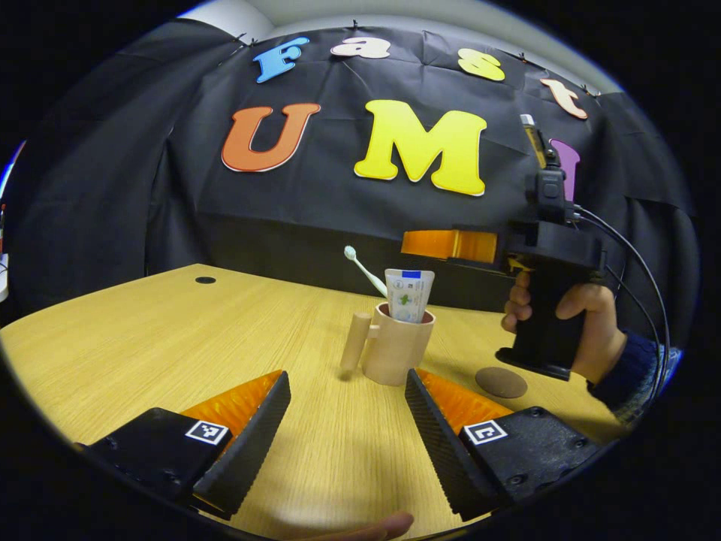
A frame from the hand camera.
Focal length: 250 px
**Tell me the distance between the camera and point (467, 219).**
That's 51.6 cm.

**Estimate the real-world distance between point (387, 115) and point (356, 115).**
roughly 8.3 cm

**Point (467, 131) is how far from the camera?**
About 47.5 cm from the camera.

**what is distance of point (356, 115) to the camera**
It's 50.6 cm away.

**Answer this for the image: point (399, 109) closer to the camera than point (209, 231)?**
yes

**Range to point (342, 100)?**
Roughly 50.6 cm.

